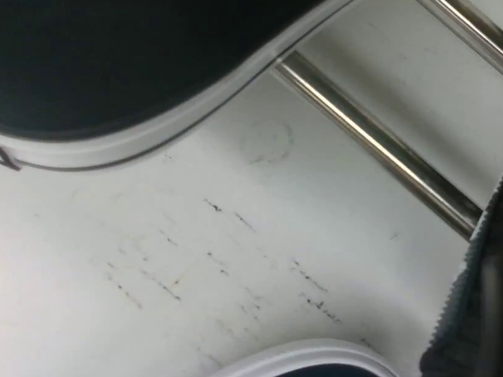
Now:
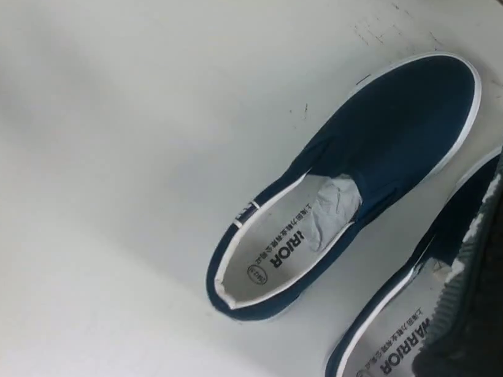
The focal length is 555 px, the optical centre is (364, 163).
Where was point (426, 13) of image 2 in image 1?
[279, 219]
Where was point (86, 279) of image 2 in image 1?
out of view
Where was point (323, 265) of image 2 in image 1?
out of view
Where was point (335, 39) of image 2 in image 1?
[46, 310]
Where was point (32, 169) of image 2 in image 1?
out of view
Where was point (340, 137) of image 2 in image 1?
out of view
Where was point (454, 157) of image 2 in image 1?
out of view
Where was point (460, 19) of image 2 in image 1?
[356, 229]
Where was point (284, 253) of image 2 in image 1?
out of view
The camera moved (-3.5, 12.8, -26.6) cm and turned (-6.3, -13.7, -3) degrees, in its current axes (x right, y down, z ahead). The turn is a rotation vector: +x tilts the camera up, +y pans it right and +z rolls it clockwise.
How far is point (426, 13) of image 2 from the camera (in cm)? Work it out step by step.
In image 1: (279, 219)
Lens distortion: small
Corrected for the turn = (279, 219) rotated by (6.3, 13.7, 3) degrees = (411, 156)
Parallax in y = 156 - 13 = 143 px
Pixels from centre = 156 - 163 = -7 px
Depth = (focal length * move down - pixels from centre * move ahead) / parallax = (555 * 12.8 - (-7) * (-26.6)) / 143 = (7104 - 186.2) / 143 = 6917.8 / 143 = 48.4 cm
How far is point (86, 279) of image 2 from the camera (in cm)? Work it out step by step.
In image 1: out of view, so can't triangulate
Estimated depth ~ 42.4 cm
